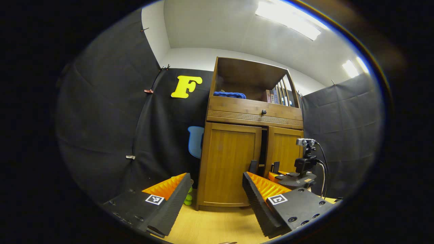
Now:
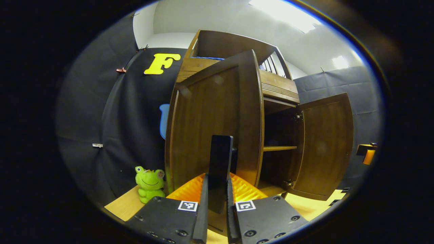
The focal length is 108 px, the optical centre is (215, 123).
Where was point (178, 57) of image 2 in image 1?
[200, 81]
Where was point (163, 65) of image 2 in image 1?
[188, 89]
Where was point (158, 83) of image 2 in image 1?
[185, 105]
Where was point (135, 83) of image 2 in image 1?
[163, 104]
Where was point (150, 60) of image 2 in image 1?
[175, 82]
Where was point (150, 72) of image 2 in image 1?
[176, 95]
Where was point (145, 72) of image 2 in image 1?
[172, 95]
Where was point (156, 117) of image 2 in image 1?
[185, 136]
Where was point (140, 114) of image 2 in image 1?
[170, 133]
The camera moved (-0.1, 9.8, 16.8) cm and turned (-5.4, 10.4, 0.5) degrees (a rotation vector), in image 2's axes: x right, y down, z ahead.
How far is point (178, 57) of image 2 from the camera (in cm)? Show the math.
In image 1: (200, 81)
Lens distortion: too large to triangulate
Depth ≈ 81.8 cm
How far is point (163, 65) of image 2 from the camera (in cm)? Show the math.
In image 1: (188, 89)
Lens distortion: too large to triangulate
Depth ≈ 76.3 cm
